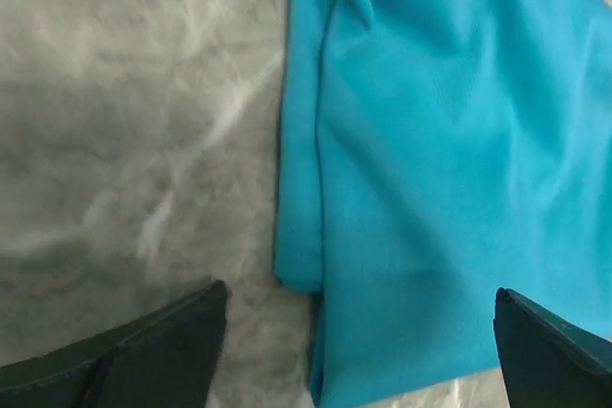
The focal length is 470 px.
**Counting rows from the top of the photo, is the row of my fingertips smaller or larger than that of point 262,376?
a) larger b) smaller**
b

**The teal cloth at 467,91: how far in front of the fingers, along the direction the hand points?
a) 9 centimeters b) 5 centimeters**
a

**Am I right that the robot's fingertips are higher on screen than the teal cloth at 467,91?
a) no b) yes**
a

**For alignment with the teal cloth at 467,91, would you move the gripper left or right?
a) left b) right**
b

